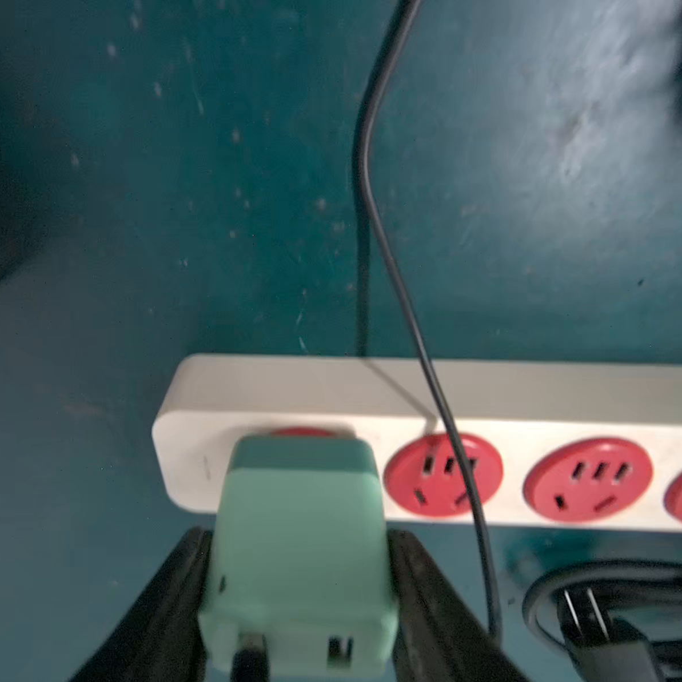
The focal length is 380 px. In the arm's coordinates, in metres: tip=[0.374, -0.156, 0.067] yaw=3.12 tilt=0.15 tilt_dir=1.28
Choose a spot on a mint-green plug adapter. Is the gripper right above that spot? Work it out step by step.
Mint-green plug adapter: pixel (298, 587)
Going straight down, the gripper lands at: (302, 550)
Offset right in the image ≈ 0.000 m
Offset up in the image ≈ 0.010 m, ignoring height (the point only appears below the landing spot because of the viewpoint)
Image right, in the arm's axes = (cos(yaw), sin(yaw)) = (cos(3.12), sin(3.12)) = (-1.000, 0.022)
Image up, in the arm's axes = (-sin(yaw), cos(yaw)) = (-0.022, -1.000)
Move = offset right × image right + offset up × image up = 0.000 × (-1.000, 0.022) + 0.010 × (-0.022, -1.000) = (0.000, -0.010) m
Target = tip + move = (0.374, -0.156) + (0.000, -0.010) = (0.374, -0.166) m
Length of the move = √(0.000² + (-0.010)²) = 0.010 m
Lined up (within 0.02 m)? 0.010 < 0.02, so yes
